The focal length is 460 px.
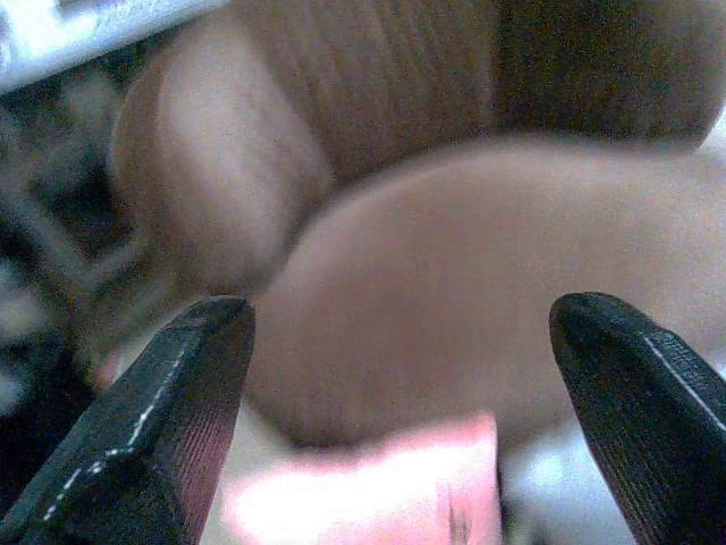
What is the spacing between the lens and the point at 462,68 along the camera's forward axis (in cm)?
78.0

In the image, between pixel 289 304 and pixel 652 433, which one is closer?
pixel 652 433

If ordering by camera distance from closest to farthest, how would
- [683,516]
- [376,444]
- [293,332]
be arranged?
[683,516], [376,444], [293,332]

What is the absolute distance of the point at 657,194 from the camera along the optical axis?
1.916ft

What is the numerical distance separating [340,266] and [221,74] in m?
0.345

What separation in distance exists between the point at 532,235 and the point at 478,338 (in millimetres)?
164

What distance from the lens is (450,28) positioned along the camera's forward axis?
759 millimetres

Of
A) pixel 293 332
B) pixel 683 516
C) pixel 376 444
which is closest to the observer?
pixel 683 516

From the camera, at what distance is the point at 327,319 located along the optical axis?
0.577m

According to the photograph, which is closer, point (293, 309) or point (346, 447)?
point (346, 447)

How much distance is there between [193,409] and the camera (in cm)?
6.9

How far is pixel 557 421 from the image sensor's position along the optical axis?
0.445 meters

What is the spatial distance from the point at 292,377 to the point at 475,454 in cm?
22.8

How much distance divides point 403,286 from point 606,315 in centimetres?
48.2

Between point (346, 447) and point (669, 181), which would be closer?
point (346, 447)

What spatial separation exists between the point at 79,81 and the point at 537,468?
91.1cm

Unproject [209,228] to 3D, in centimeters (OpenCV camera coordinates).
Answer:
(-20.8, -5.7, 61.3)

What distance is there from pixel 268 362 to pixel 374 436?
6.73 inches

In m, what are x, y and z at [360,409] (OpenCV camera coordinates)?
(-0.008, 0.147, 0.499)

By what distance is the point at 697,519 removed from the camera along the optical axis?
6.3 cm

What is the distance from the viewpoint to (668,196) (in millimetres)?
580

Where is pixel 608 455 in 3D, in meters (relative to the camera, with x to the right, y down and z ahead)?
(0.043, 0.032, 0.082)

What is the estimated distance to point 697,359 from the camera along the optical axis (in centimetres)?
6.9
